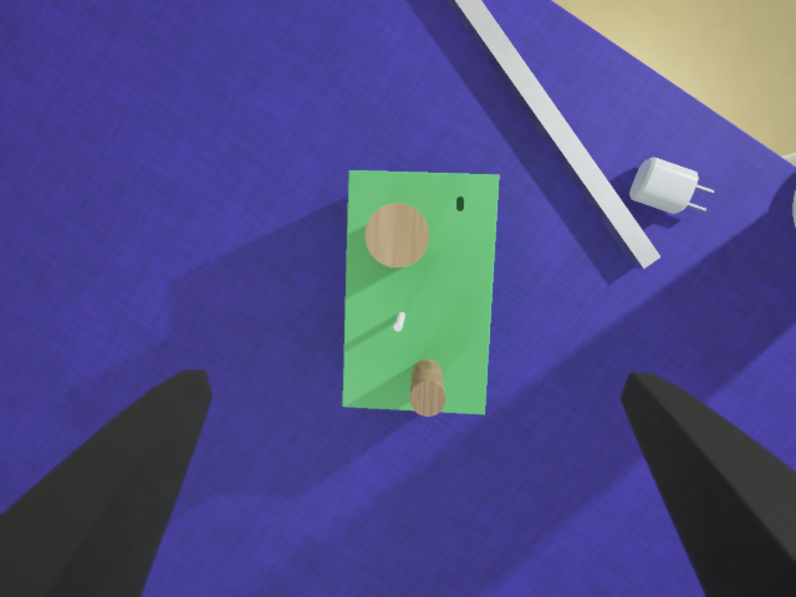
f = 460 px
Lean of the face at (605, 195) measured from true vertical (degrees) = 90
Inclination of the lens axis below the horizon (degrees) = 83
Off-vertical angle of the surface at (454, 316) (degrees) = 90
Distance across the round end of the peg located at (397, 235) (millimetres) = 31
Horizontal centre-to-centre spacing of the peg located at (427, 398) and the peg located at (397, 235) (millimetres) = 81
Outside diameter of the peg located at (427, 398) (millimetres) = 18
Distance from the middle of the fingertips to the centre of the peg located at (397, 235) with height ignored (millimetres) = 41
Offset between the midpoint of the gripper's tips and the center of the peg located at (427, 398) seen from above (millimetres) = 40
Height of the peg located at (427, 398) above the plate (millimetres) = 47
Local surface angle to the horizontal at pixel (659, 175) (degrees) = 1
